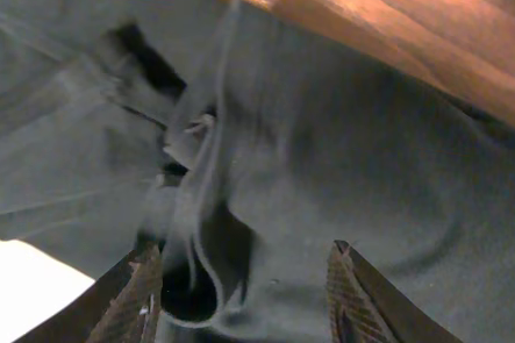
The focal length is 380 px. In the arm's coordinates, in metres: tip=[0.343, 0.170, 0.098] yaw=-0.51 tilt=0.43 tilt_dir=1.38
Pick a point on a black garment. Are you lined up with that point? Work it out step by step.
Black garment: pixel (51, 147)
Going straight down, the gripper lands at: (269, 206)
Offset right in the image ≈ -0.099 m
Offset up in the image ≈ 0.026 m
Image right, in the arm's axes = (cos(yaw), sin(yaw)) = (cos(-0.51), sin(-0.51)) = (0.873, -0.488)
Image up, in the arm's axes = (-sin(yaw), cos(yaw)) = (0.488, 0.873)
Move = offset right × image right + offset up × image up = -0.099 × (0.873, -0.488) + 0.026 × (0.488, 0.873) = (-0.074, 0.071) m
Target = tip + move = (0.343, 0.170) + (-0.074, 0.071) = (0.269, 0.241) m
Length of the move = √((-0.074)² + 0.071²) = 0.103 m
Lined up (within 0.02 m)? 0.103 ≥ 0.02, so no
